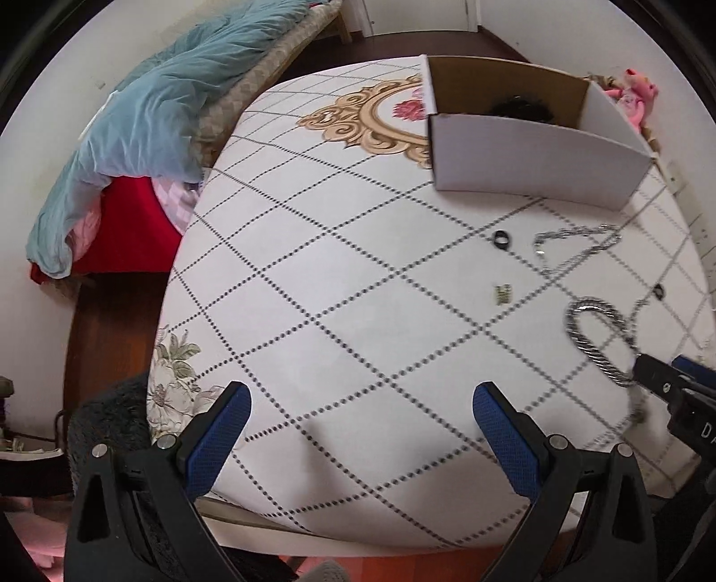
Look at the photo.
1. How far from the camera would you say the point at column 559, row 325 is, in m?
Its depth is about 0.138 meters.
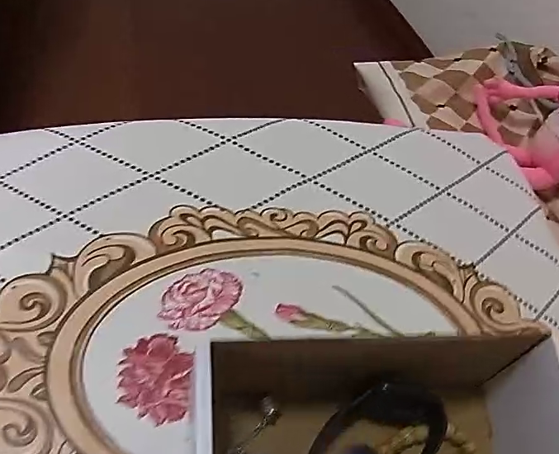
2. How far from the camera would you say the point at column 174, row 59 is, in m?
Its depth is about 1.162 meters.
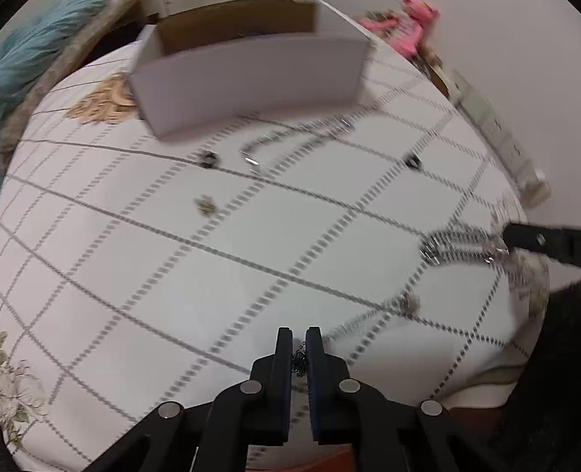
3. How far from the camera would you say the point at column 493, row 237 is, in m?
Its depth is about 0.165 meters.
